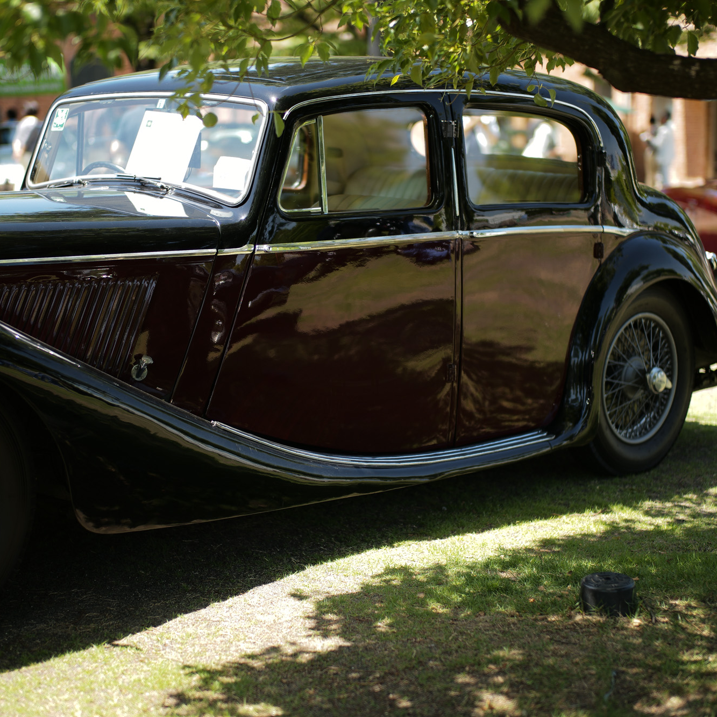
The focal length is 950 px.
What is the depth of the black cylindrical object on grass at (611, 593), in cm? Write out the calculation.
Endpoints: (580, 592), (634, 592)
Real size ~ 17.7 cm
Size in pixels = 634 - 580 = 54 px
Distance = focal length * real size / size in pixels = 950 * 17.7 / 54 = 311.4 cm
